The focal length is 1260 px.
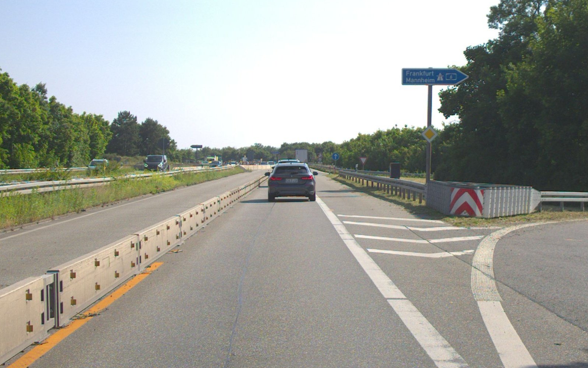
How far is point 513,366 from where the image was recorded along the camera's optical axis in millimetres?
9602

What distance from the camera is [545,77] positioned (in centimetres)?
5867

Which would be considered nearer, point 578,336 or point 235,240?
point 578,336

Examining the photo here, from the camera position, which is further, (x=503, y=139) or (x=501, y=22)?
(x=501, y=22)

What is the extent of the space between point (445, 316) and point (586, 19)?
46.8 metres

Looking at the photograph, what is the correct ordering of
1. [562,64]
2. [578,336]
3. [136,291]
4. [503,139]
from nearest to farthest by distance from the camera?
[578,336]
[136,291]
[562,64]
[503,139]

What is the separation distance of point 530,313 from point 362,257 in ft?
23.2

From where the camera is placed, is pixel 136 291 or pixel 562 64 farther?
pixel 562 64

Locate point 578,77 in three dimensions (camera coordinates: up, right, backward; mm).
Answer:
(4781, 12796, -56567)

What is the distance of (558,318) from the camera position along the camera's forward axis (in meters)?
12.6

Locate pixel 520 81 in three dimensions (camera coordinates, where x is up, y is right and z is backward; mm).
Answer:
(4975, 11150, -61752)

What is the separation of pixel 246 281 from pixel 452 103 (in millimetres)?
57188

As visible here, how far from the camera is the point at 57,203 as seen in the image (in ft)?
113

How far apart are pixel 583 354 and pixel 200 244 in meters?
14.0

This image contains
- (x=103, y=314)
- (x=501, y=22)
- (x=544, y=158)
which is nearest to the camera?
(x=103, y=314)

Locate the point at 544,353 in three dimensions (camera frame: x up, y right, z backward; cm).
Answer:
(-135, 202, -1013)

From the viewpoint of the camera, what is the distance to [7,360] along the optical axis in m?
9.09

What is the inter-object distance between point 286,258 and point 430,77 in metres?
38.1

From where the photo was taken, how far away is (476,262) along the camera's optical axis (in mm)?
19344

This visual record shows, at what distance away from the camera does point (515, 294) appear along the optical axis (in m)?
14.8

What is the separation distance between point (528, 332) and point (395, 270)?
21.6 ft

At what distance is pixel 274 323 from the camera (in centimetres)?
1208

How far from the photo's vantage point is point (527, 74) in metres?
64.2
